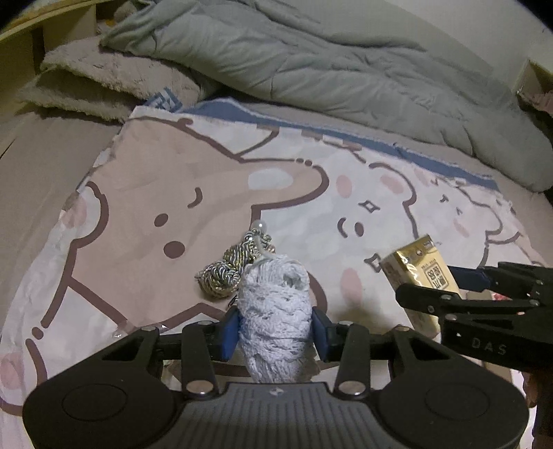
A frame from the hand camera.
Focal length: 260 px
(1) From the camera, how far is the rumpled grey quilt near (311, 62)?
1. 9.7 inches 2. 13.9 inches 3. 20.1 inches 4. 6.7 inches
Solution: 3
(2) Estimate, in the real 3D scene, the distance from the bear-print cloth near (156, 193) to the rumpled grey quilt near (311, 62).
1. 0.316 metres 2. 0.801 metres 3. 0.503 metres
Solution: 3
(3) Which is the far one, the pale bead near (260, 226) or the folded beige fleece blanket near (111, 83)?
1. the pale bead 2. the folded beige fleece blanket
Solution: 2
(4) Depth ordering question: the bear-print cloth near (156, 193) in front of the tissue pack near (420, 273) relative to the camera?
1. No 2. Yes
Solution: 1
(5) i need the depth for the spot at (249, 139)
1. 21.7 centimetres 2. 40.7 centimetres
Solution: 2
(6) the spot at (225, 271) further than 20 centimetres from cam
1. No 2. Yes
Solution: 2
